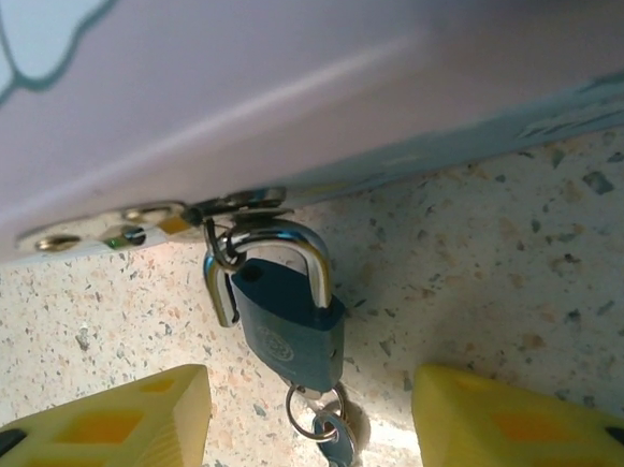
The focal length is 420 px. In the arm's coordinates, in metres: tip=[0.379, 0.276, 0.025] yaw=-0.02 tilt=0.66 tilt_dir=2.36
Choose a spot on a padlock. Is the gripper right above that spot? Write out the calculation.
Padlock: pixel (294, 336)
Spot straight below the gripper: (310, 384)
Error right in the picture ≈ 0.004 m
Error up in the picture ≈ 0.014 m
Picture right, in the arm's axes = (cos(yaw), sin(yaw)) = (cos(-0.02), sin(-0.02)) = (1.000, -0.020)
Picture up, in the arm's axes = (-sin(yaw), cos(yaw)) = (0.020, 1.000)
Move = error right × picture right + error up × picture up = 0.004 × (1.000, -0.020) + 0.014 × (0.020, 1.000) = (0.004, 0.014) m
Target = tip + move = (0.379, 0.276) + (0.004, 0.014) = (0.383, 0.290) m
Distance to move = √(0.004² + 0.014²) = 0.015 m
Lined up (within 0.02 m)? 0.015 < 0.02, so yes
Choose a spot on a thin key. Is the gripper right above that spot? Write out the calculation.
Thin key: pixel (337, 450)
Spot straight below the gripper: (310, 384)
Error right in the picture ≈ 0.001 m
Error up in the picture ≈ -0.021 m
Picture right, in the arm's axes = (cos(yaw), sin(yaw)) = (cos(-0.02), sin(-0.02)) = (1.000, -0.020)
Picture up, in the arm's axes = (-sin(yaw), cos(yaw)) = (0.020, 1.000)
Move = error right × picture right + error up × picture up = 0.001 × (1.000, -0.020) + (-0.021) × (0.020, 1.000) = (0.001, -0.021) m
Target = tip + move = (0.379, 0.276) + (0.001, -0.021) = (0.380, 0.255) m
Distance to move = √(0.001² + (-0.021)²) = 0.021 m
Lined up (within 0.02 m)? 0.021 ≥ 0.02, so no
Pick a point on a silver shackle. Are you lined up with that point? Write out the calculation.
Silver shackle: pixel (246, 235)
Spot straight below the gripper: (310, 384)
Error right in the picture ≈ 0.004 m
Error up in the picture ≈ 0.034 m
Picture right, in the arm's axes = (cos(yaw), sin(yaw)) = (cos(-0.02), sin(-0.02)) = (1.000, -0.020)
Picture up, in the arm's axes = (-sin(yaw), cos(yaw)) = (0.020, 1.000)
Move = error right × picture right + error up × picture up = 0.004 × (1.000, -0.020) + 0.034 × (0.020, 1.000) = (0.005, 0.034) m
Target = tip + move = (0.379, 0.276) + (0.005, 0.034) = (0.384, 0.310) m
Distance to move = √(0.005² + 0.034²) = 0.034 m
Lined up (within 0.02 m)? 0.034 ≥ 0.02, so no
